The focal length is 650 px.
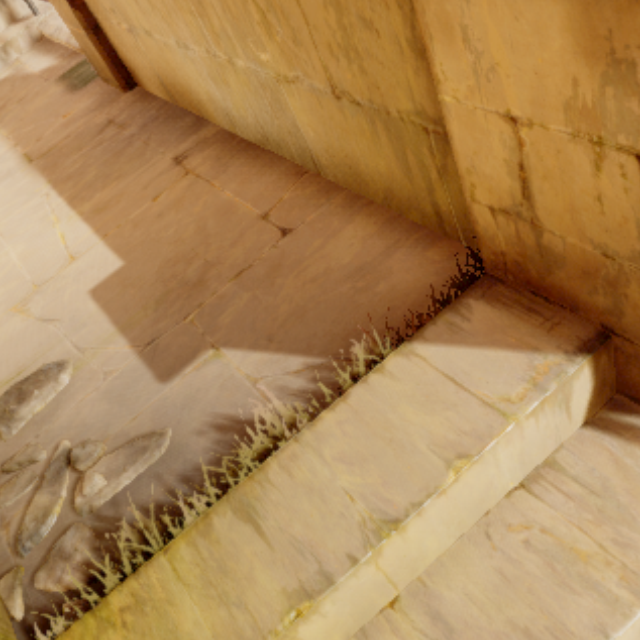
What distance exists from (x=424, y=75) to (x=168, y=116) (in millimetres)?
2742

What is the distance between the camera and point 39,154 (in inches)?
191

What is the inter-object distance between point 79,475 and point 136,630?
0.85 meters

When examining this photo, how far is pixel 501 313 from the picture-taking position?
191cm

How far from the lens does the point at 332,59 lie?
7.78 ft

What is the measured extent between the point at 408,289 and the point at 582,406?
0.79m

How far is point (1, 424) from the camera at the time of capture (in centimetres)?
272

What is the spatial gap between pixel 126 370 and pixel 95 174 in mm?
1915

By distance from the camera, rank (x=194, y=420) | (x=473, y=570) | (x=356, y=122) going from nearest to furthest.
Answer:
(x=473, y=570)
(x=194, y=420)
(x=356, y=122)

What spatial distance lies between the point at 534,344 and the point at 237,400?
105cm

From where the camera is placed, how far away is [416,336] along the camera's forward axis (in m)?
1.99

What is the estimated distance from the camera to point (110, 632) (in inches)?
65.4

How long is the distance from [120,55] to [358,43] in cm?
313

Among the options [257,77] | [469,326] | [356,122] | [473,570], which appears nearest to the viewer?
[473,570]

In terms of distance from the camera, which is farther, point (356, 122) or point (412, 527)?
point (356, 122)

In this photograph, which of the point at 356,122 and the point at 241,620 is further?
the point at 356,122

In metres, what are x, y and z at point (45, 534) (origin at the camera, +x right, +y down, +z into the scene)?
(-0.95, 0.76, 2.20)

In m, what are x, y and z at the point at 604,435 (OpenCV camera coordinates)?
(0.81, 0.33, 1.76)

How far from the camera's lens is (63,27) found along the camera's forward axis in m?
6.38

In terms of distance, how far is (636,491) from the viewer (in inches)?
63.3

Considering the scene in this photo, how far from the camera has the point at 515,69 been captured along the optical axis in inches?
56.4

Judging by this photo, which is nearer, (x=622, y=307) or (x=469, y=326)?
(x=622, y=307)

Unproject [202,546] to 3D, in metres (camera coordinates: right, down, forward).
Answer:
(-0.33, 0.64, 1.75)
